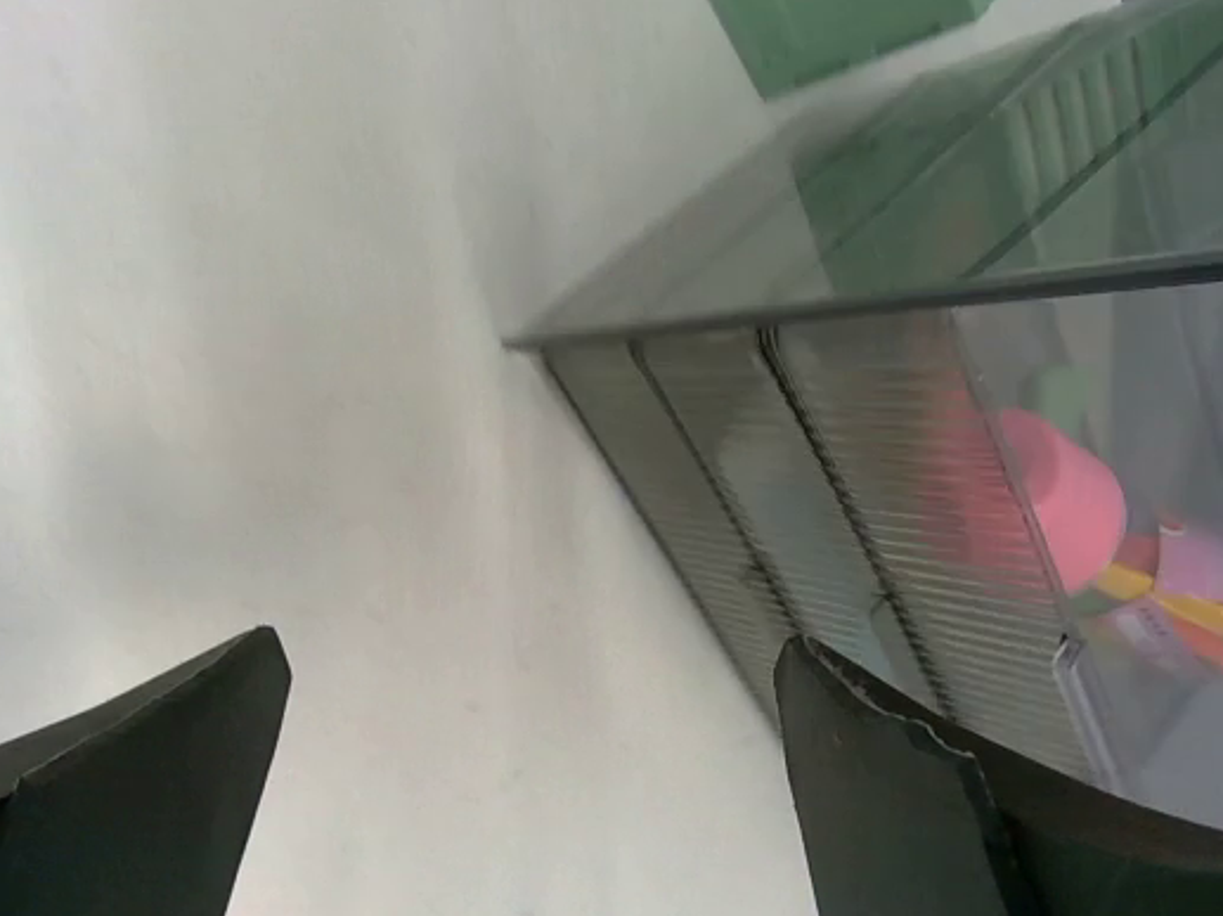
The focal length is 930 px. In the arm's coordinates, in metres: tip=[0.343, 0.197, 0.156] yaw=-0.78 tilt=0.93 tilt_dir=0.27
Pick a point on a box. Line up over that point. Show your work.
Box: pixel (947, 448)
Going straight down, the gripper lands at: (272, 563)
Offset right in the image: about 0.101 m
Offset up in the image: about 0.035 m
Image right, in the arm's axes = (cos(yaw), sin(yaw)) = (cos(-0.78), sin(-0.78)) = (0.711, -0.703)
Image up, in the arm's axes = (-sin(yaw), cos(yaw)) = (0.703, 0.711)
Move = offset right * image right + offset up * image up = 0.101 * (0.711, -0.703) + 0.035 * (0.703, 0.711) = (0.096, -0.046) m
Goal = tip + move = (0.343, 0.197) + (0.096, -0.046) = (0.439, 0.151) m
Length of the move = sqrt(0.096^2 + (-0.046)^2) = 0.106 m
Already lined up (within 0.02 m)? 0.106 >= 0.02, so no
